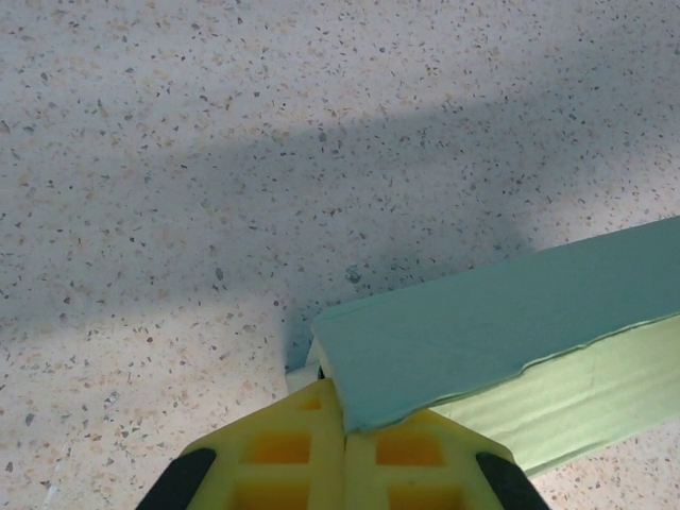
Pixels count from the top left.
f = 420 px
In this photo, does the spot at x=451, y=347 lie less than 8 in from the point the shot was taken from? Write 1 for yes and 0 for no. 1
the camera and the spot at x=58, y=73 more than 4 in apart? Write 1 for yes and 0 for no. 1
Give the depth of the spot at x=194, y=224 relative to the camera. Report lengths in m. Looks like 0.192 m.
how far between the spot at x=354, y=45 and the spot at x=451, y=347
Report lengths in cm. Straight line: 19.2 cm.
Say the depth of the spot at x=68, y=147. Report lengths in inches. Around 7.3 in.
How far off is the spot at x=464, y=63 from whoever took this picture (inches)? 9.3 in.
